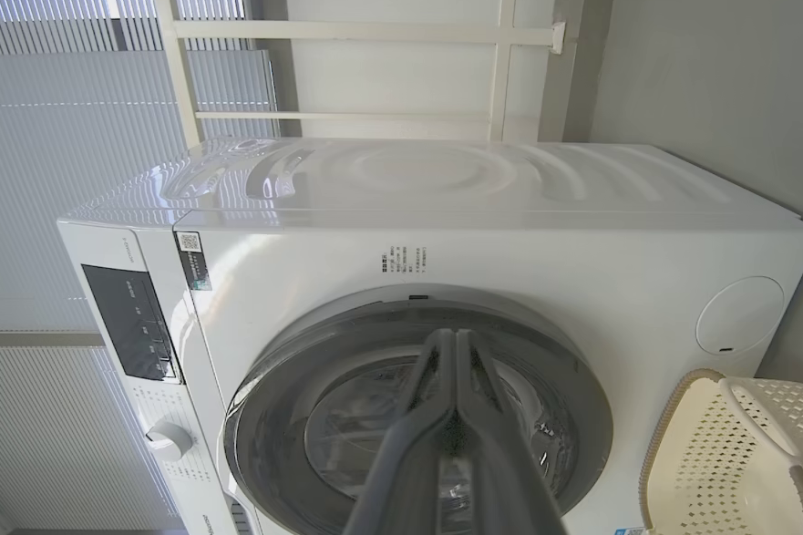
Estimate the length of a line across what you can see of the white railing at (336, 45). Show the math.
Physical span: about 93.4 cm
Edges: (163, 45), (561, 45)
Span in the image = 561 - 163 = 398 px
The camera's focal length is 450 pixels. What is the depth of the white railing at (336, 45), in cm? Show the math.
Depth = focal length * physical span / span in the image = 450 * 93.4 / 398 = 105.6 cm
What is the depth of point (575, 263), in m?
0.467
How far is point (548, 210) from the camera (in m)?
0.488
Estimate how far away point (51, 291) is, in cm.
139.1
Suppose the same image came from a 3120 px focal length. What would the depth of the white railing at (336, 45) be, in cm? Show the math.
Depth = focal length * physical span / span in the image = 3120 * 93.4 / 398 = 732.2 cm
